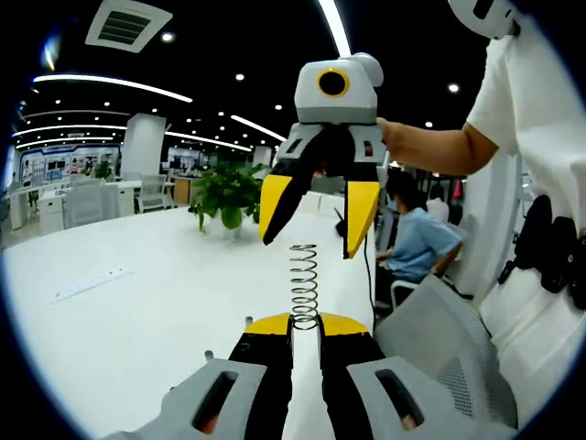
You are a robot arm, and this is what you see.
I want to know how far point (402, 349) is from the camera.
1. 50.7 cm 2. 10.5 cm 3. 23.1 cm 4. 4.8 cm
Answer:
3
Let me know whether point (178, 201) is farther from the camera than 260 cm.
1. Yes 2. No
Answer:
1
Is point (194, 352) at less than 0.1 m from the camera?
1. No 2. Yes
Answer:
1
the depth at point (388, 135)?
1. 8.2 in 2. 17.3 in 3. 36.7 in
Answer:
1
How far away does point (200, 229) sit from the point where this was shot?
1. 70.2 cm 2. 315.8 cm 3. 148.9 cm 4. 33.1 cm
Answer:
1
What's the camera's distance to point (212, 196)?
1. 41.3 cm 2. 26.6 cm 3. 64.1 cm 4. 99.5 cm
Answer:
3
